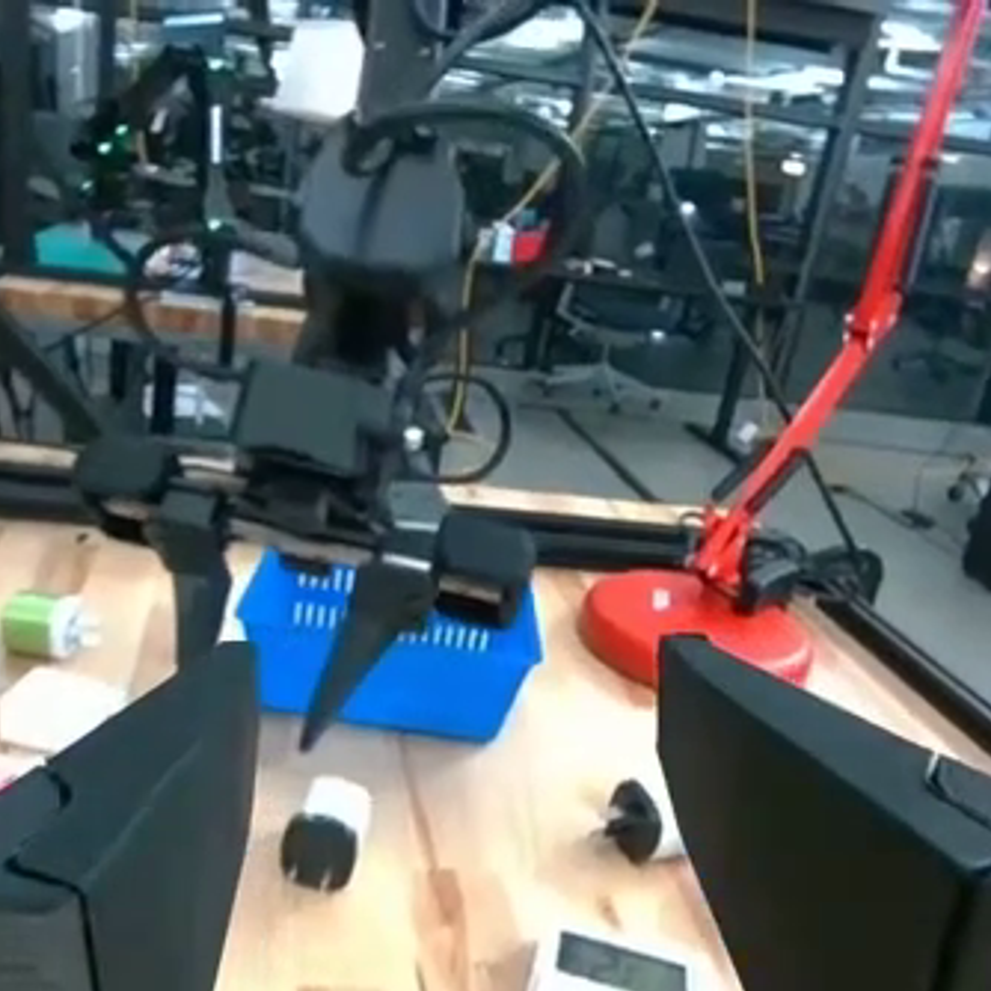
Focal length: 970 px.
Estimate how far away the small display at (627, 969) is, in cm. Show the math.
True span ≈ 4.7 cm
Endpoints: (558, 948), (685, 988)
Span in the image = √((685 - 558)² + (988 - 948)²) = 133 px
Distance = focal length · true span / span in the image = 970 · 4.7 / 133 = 34.3 cm
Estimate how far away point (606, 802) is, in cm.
46.6
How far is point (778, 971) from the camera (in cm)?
8.1
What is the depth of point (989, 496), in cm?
322.5
